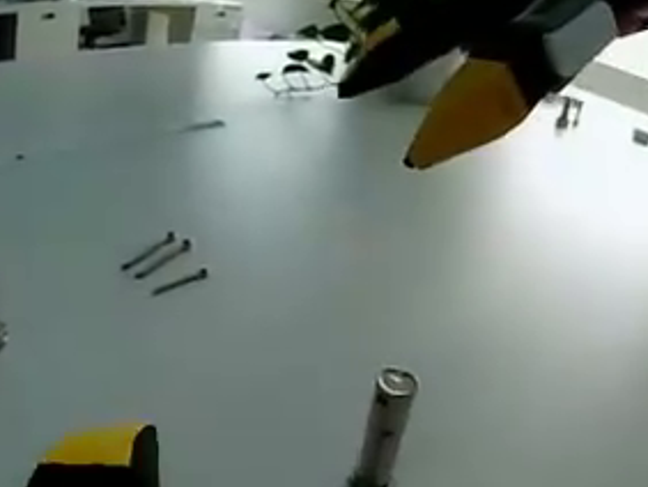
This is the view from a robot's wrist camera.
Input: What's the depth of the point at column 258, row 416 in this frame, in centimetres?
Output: 21
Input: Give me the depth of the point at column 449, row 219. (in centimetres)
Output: 42
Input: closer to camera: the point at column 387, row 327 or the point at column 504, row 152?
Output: point at column 387, row 327
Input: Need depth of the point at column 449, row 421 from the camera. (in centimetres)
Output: 22
